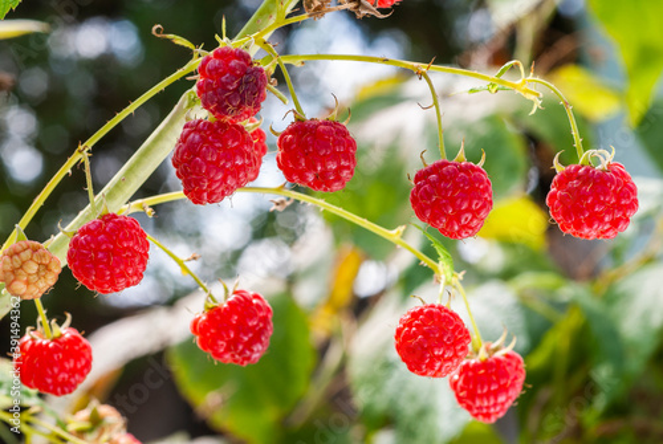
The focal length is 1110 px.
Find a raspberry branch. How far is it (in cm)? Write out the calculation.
Pixel: (183, 268)
Endpoints: (147, 235), (218, 301)
Size in pixels = √((218 - 147)² + (301 - 235)²) = 97 px
Actual size ≈ 2.1 cm
Depth = focal length × actual size / size in pixels = 1110 × 2.1 / 97 = 24.0 cm
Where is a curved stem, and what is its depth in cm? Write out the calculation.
Pixel: (312, 200)
Endpoints: (129, 203), (439, 267)
Size in pixels = √((439 - 129)² + (267 - 203)²) = 317 px
Actual size ≈ 6.9 cm
Depth = focal length × actual size / size in pixels = 1110 × 6.9 / 317 = 24.2 cm
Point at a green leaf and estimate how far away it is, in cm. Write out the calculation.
Pixel: (440, 255)
Endpoints: (415, 224), (452, 276)
Size in pixels = √((452 - 415)² + (276 - 224)²) = 64 px
Actual size ≈ 1.3 cm
Depth = focal length × actual size / size in pixels = 1110 × 1.3 / 64 = 22.5 cm
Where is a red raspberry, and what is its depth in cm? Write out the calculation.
Pixel: (593, 200)
Endpoints: (546, 202), (637, 199)
Size in pixels = √((637 - 546)² + (202 - 199)²) = 91 px
Actual size ≈ 1.9 cm
Depth = focal length × actual size / size in pixels = 1110 × 1.9 / 91 = 23.2 cm
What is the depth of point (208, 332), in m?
0.253
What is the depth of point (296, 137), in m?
0.220
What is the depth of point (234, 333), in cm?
24.7
